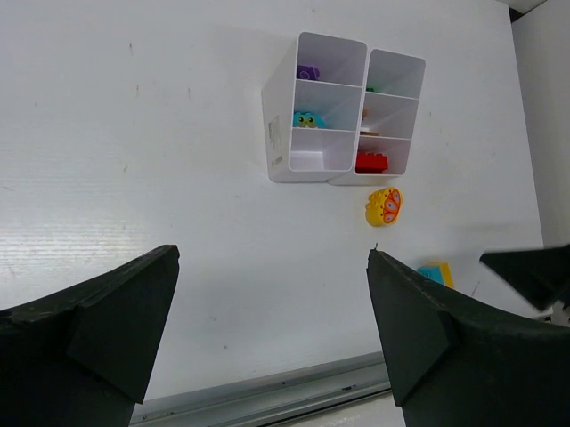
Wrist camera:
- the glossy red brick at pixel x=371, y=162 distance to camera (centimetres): 50.1
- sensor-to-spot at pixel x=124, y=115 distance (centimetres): 42.7
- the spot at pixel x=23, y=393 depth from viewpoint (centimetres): 6.5
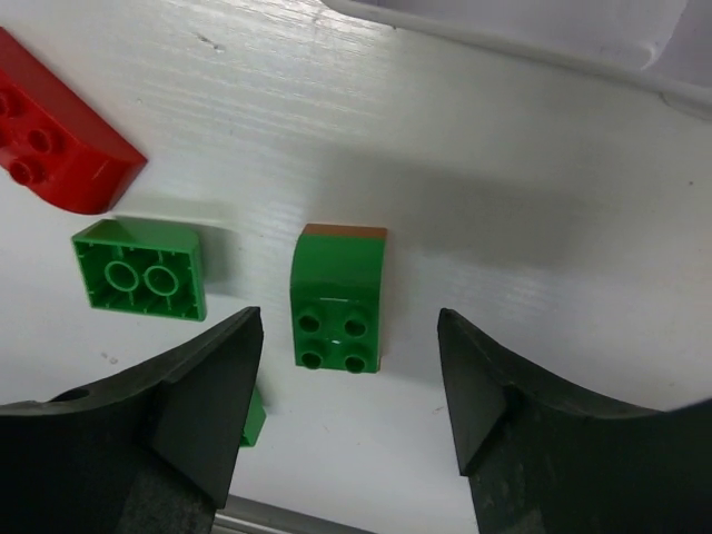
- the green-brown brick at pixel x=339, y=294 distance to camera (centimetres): 14.9
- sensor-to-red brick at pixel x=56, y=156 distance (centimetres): 15.1
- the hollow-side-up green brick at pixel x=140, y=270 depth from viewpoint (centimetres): 16.4
